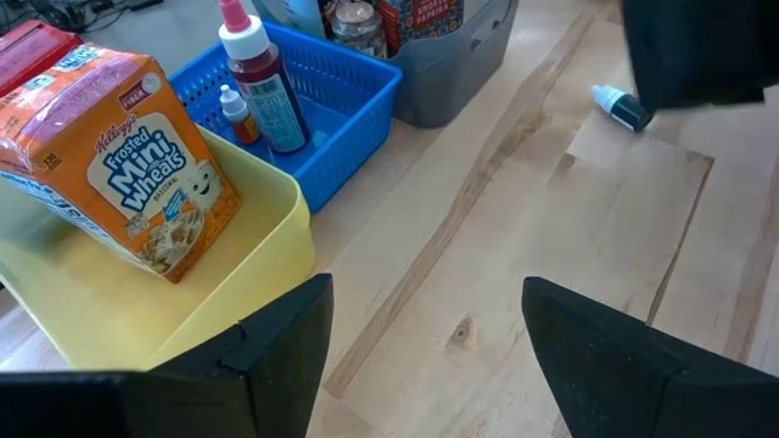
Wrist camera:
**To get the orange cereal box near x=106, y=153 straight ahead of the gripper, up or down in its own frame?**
Up

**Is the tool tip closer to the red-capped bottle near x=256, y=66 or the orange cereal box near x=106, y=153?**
The orange cereal box

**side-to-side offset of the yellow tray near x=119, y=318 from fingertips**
18.3 cm to the left

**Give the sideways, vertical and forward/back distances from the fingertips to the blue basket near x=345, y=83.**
4.7 cm to the left, 5.3 cm up, 21.9 cm forward

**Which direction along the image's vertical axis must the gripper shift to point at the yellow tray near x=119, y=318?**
Down

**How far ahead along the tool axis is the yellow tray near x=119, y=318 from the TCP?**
11.4 cm

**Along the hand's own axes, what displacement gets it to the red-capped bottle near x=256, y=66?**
9.7 cm to the left, 6.3 cm up, 16.9 cm forward

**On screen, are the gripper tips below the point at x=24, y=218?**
Yes

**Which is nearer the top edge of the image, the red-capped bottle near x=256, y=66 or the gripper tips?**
The red-capped bottle near x=256, y=66

